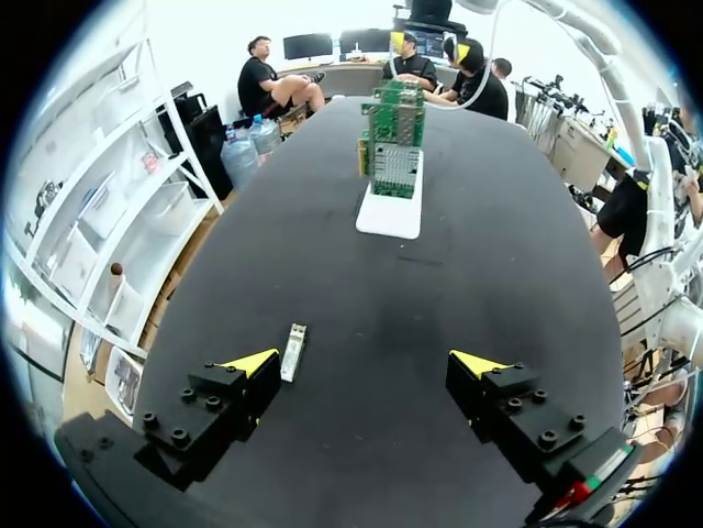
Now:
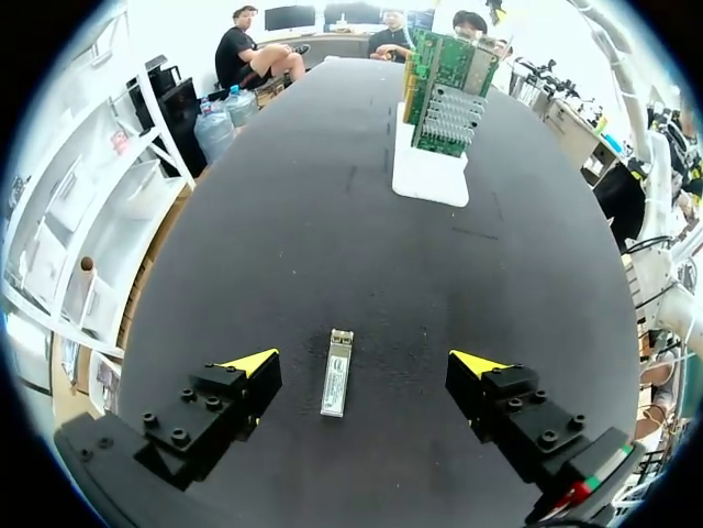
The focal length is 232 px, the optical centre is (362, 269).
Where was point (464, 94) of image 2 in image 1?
[401, 147]
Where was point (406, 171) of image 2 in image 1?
[371, 211]
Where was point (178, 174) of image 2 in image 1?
[205, 196]
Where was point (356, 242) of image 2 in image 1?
[320, 268]
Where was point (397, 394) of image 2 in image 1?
[331, 375]
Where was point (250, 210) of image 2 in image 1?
[254, 242]
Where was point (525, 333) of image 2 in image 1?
[454, 345]
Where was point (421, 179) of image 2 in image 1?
[378, 219]
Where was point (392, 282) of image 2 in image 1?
[341, 297]
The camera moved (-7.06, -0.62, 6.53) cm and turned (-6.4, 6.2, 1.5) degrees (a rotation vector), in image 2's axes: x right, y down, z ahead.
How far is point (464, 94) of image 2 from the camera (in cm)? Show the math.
Match in image 1: (401, 147)
Lens distortion: too large to triangulate
Depth by eye ≈ 13.7 cm
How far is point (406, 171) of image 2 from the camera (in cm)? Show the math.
Match in image 1: (371, 211)
Lens distortion: too large to triangulate
Depth by eye ≈ 22.7 cm
